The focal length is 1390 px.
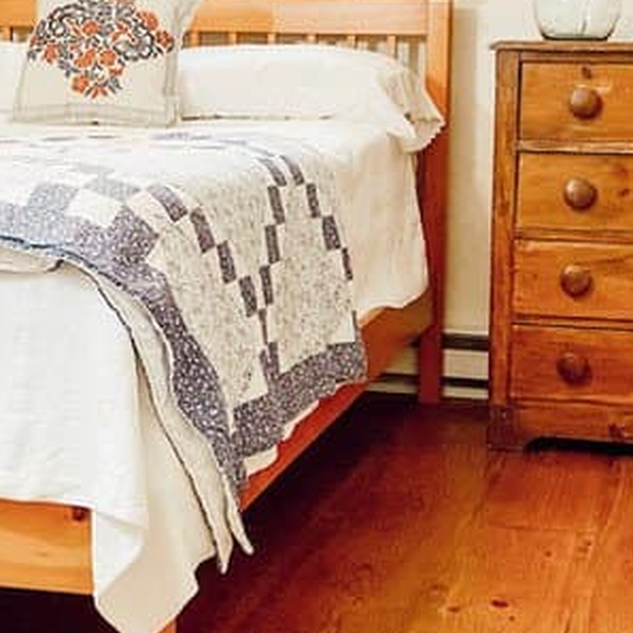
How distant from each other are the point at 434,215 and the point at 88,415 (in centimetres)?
189

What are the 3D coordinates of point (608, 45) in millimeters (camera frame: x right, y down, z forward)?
(645, -596, 2996)

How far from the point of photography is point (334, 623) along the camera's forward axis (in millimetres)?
2366

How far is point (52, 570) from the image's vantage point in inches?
75.3

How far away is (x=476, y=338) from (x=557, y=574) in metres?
1.17

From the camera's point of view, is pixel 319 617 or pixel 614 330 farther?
pixel 614 330

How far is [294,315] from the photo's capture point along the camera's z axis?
2.36m

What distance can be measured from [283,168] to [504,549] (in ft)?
2.79

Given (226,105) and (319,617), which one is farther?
(226,105)

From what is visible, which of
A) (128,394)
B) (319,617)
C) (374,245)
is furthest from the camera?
(374,245)

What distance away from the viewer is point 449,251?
3.65m

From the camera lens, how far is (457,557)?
104 inches

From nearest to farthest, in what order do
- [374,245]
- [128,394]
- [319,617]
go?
1. [128,394]
2. [319,617]
3. [374,245]

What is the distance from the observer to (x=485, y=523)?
2.82 m

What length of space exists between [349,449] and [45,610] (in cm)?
106

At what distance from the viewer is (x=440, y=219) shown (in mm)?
3571

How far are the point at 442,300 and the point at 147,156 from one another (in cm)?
151

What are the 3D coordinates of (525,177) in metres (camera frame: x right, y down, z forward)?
(0.47, -0.31, 3.11)

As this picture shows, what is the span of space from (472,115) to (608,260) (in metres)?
0.65

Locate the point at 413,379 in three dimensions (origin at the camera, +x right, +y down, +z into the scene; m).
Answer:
(0.26, 0.16, 3.70)

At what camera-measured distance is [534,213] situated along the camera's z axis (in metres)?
3.12

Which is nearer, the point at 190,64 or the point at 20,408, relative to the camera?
the point at 20,408

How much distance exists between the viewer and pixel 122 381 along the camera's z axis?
178 cm
